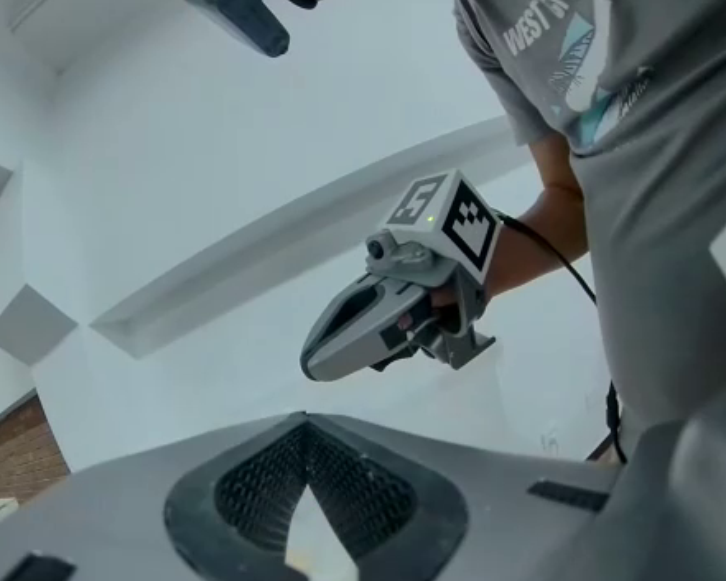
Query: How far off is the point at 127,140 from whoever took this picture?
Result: 0.403 m
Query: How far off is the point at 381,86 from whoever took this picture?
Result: 0.571 m
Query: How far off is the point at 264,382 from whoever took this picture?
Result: 0.630 m
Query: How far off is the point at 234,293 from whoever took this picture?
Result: 0.607 m
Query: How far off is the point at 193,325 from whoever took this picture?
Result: 0.594 m
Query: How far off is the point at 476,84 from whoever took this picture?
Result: 0.653 m
